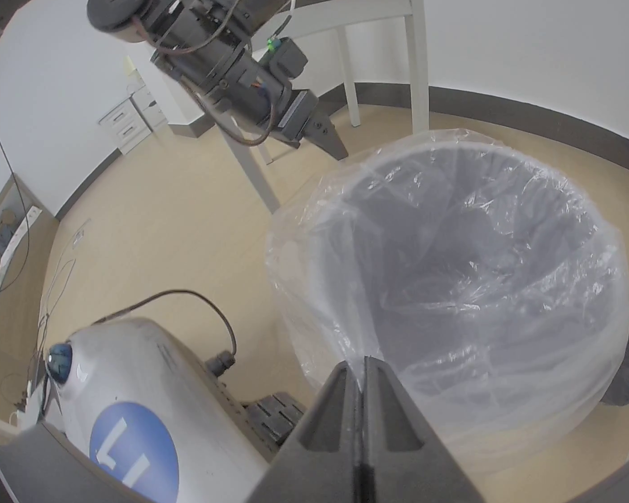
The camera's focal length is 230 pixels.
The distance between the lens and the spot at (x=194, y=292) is 52.6 cm.
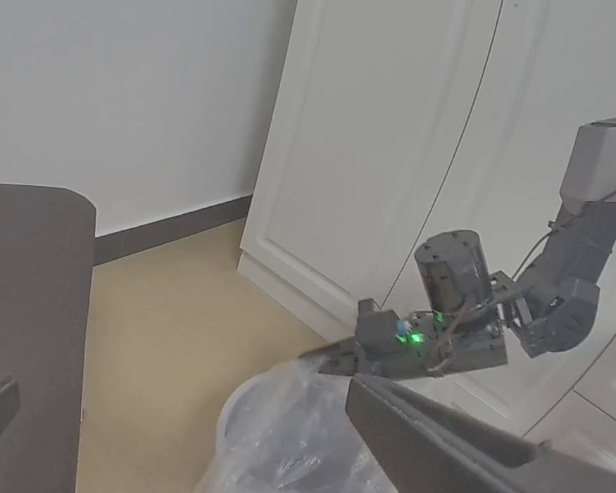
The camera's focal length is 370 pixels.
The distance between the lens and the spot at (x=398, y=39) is 61.8 cm.
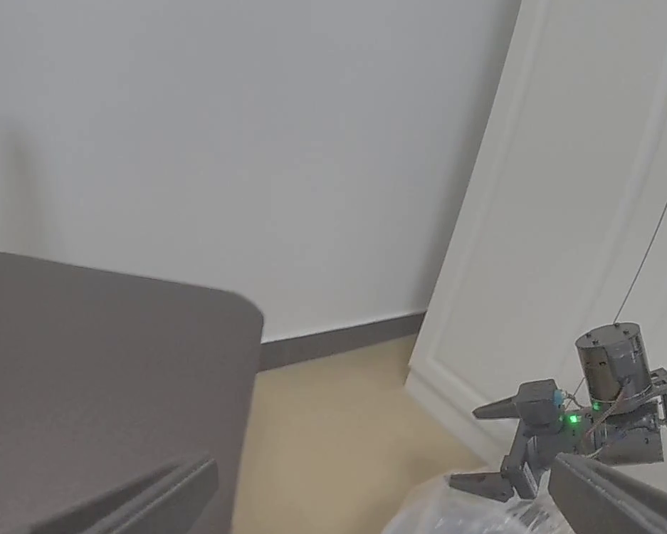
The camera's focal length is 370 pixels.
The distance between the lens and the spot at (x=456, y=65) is 85.4 cm.
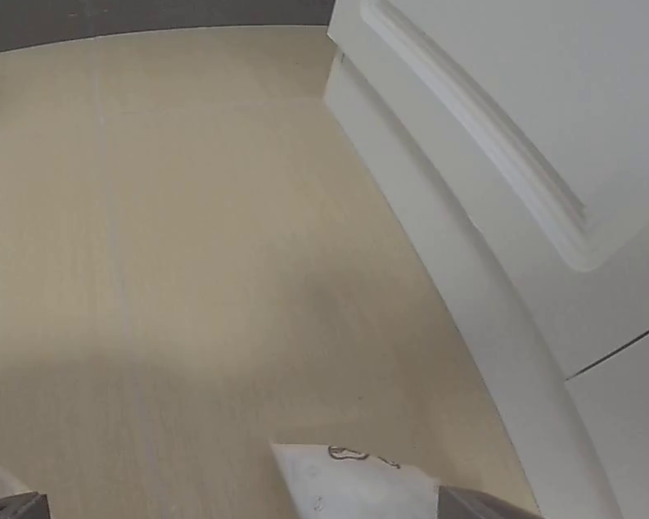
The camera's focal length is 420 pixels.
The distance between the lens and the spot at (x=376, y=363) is 32.9 cm.
